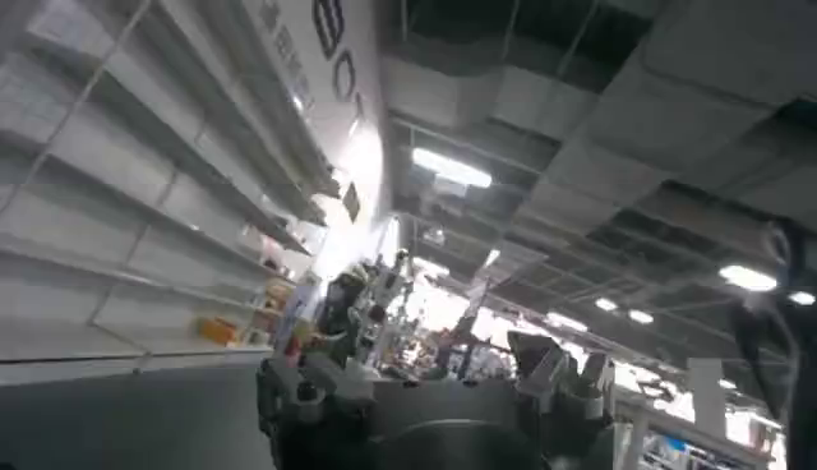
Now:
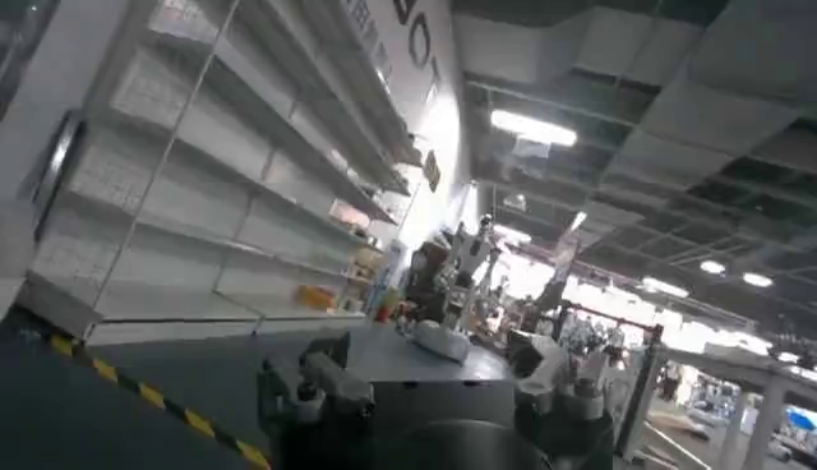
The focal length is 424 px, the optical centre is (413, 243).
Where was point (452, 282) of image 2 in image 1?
[366, 315]
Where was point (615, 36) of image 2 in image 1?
[525, 92]
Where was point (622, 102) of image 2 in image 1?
[530, 152]
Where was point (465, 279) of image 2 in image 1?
[378, 312]
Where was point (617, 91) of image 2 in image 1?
[527, 142]
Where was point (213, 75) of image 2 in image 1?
[107, 91]
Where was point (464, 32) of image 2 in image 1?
[389, 73]
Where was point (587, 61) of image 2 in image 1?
[500, 112]
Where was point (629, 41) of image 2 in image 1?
[536, 98]
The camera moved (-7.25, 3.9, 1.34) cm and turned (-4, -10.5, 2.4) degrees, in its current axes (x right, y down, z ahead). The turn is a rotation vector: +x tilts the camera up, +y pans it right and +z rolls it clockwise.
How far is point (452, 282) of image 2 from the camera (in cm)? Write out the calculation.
Same point in image 1: (366, 315)
Lens distortion: small
Without the rotation = (366, 315) rotated by (4, 10.5, -2.4) degrees = (446, 285)
Parallax in x = 446 - 452 = -6 px, too small to triangulate
Depth: about 528.5 cm
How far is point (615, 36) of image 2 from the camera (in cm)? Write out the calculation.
Same point in image 1: (525, 92)
Lens distortion: small
Without the rotation = (525, 92) rotated by (4, 10.5, -2.4) degrees = (610, 39)
Parallax in x = 610 - 615 = -5 px, too small to triangulate
Depth: about 430.4 cm
